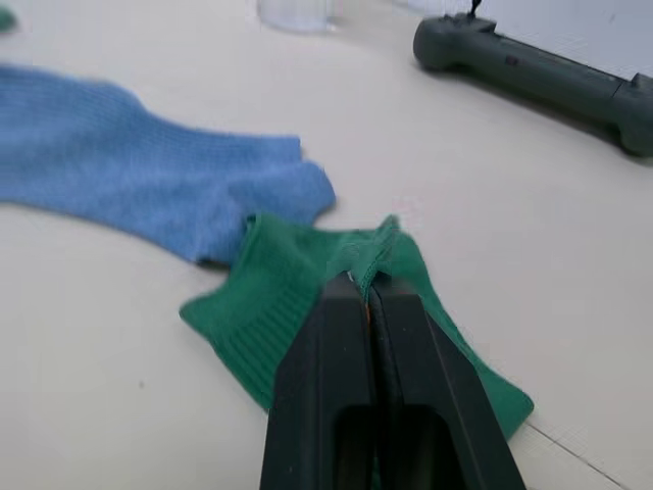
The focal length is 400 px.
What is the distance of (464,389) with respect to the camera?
61mm

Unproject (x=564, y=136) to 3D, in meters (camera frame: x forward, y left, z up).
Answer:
(0.311, -0.188, 0.085)

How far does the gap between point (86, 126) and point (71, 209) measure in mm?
56

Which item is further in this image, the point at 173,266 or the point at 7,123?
the point at 7,123

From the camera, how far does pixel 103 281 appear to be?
0.154m

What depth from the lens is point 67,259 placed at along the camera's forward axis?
15.8 centimetres

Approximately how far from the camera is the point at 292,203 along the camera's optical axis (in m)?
0.190

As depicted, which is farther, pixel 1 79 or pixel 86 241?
pixel 1 79

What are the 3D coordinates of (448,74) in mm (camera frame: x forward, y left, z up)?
(359, -111, 155)

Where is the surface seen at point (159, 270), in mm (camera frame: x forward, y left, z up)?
(161, 68, -10)

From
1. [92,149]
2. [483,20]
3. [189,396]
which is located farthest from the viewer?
[483,20]

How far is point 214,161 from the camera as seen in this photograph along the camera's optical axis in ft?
0.675

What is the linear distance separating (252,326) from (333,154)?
0.127m

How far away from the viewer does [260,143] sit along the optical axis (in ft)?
0.720

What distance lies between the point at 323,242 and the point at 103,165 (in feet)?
0.375

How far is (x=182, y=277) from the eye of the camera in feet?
0.525

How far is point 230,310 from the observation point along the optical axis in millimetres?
146

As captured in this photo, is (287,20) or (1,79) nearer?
(1,79)

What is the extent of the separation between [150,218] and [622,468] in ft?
0.668

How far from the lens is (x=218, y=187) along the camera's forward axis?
0.187 m

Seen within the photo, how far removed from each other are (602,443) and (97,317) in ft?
0.610

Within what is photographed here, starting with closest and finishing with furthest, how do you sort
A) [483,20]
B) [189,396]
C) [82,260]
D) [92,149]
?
[189,396] < [82,260] < [92,149] < [483,20]

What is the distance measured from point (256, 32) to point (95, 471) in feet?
1.172
